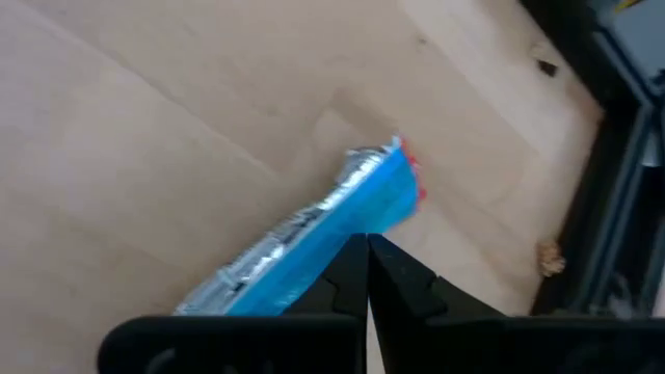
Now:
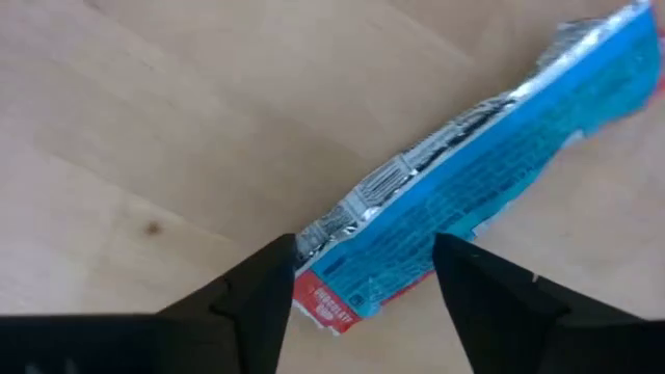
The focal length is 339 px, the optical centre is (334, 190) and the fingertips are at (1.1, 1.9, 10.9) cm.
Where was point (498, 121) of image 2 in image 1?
[311, 230]
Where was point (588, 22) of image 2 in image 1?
[365, 152]
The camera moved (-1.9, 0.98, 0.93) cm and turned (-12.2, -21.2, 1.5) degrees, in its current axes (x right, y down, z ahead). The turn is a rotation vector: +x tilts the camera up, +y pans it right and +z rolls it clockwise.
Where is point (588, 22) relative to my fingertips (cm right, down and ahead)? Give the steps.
Match in image 1: (365, 152)
Lens distortion: small
With the camera's turn undone = (365, 152) rotated by (12.2, 21.2, -1.5) degrees = (506, 63)
Disparity in x = 506 - 588 = -82 px
Pixels from centre = 506 - 334 = 172 px
Depth = (focal length * move right - pixels from centre * move ahead) / disparity = (339 * (-1.9) - 172 * 0.93) / (-82) = (-644.1 - 159.96) / (-82) = -804.06 / (-82) = 9.8 cm
Right of the camera = (x - centre x) * depth / focal length = (588 - 334) * 9.8 / 339 = 7.3 cm
Down from the camera = (y - centre y) * depth / focal length = (22 - 190) * 9.8 / 339 = -4.9 cm
Offset = (right, down, depth) - fingertips = (7.3, -4.9, 9.8) - (1.1, 1.9, 10.9) = (6.2, -6.8, -1.1) cm
Would closing now pinch that exact spot? no
